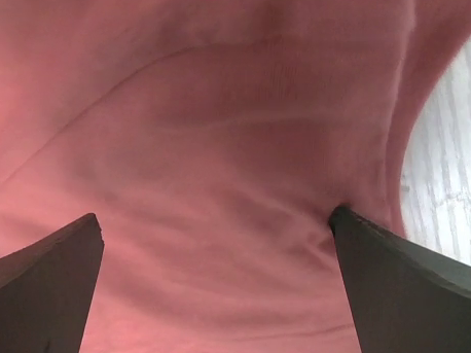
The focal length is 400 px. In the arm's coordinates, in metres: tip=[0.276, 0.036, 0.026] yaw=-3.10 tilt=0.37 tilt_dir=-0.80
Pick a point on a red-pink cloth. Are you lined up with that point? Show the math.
Red-pink cloth: pixel (201, 82)
Spot straight below the gripper: (220, 212)
Offset right in the picture ≈ -0.007 m
Offset up in the picture ≈ 0.049 m
Picture right, in the arm's axes = (cos(yaw), sin(yaw)) = (cos(-3.10), sin(-3.10)) = (-0.999, -0.042)
Picture up, in the arm's axes = (-sin(yaw), cos(yaw)) = (0.042, -0.999)
Move = offset right × picture right + offset up × picture up = -0.007 × (-0.999, -0.042) + 0.049 × (0.042, -0.999) = (0.009, -0.049) m
New position = tip + move = (0.276, 0.036) + (0.009, -0.049) = (0.285, -0.013) m
Length of the move = √(0.009² + (-0.049)²) = 0.050 m
Lined up (within 0.02 m)? 0.050 ≥ 0.02, so no
